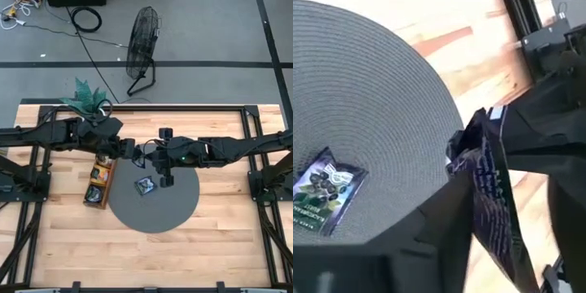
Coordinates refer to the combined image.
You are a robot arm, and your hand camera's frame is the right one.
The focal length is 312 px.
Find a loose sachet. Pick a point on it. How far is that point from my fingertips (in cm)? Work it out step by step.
Where the fingertips would meet: at (512, 186), depth ≈ 11.0 cm
Loose sachet: at (319, 192), depth ≈ 30.3 cm
Ahead = object depth - fingertip depth = 30.3 - 11.0 = 19.3 cm
Right of the fingertips ≈ -17.1 cm
Down from the fingertips ≈ 4.1 cm
Total distance = √(ahead² + right² + down²) = √(19.3² + (-17.1)² + 4.1²) = 26.1 cm
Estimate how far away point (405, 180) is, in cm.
38.9
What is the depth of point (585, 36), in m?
0.516
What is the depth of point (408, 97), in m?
0.406
